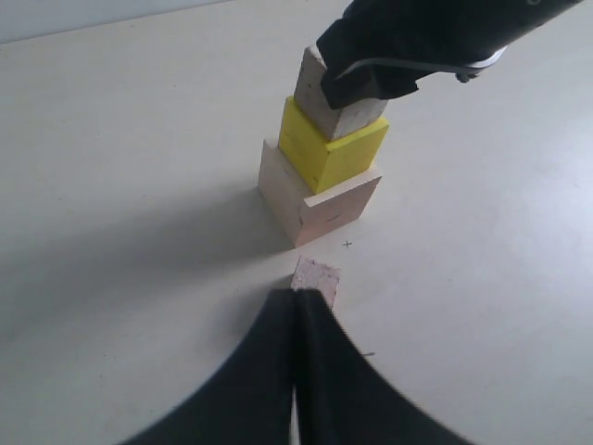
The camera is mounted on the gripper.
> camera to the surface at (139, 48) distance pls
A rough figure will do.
55 centimeters
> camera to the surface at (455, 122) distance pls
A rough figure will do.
56 centimeters
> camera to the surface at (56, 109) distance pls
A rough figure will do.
49 centimeters
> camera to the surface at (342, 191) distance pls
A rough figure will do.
39 centimeters
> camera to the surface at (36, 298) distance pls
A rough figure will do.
39 centimeters
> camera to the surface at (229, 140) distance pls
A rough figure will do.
50 centimeters
